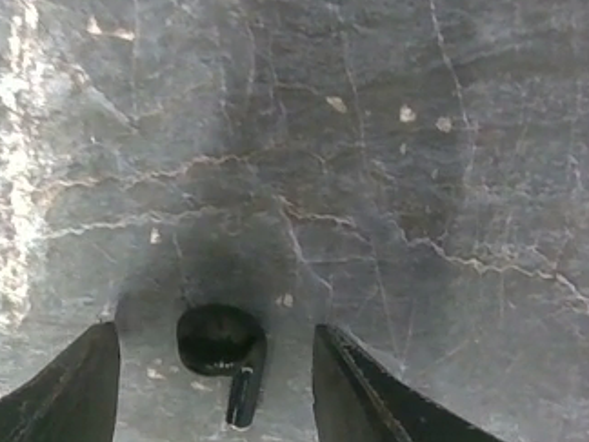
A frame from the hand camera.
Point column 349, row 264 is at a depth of 147 millimeters.
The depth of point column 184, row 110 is 136 millimeters.
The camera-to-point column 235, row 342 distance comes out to 144 millimeters.
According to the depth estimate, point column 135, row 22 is 130 millimeters from the camera.
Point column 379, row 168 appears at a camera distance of 140 millimeters.
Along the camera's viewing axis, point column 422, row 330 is 152 millimeters out.
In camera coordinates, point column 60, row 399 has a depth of 99 millimeters.
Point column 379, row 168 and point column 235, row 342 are 45 millimeters apart.
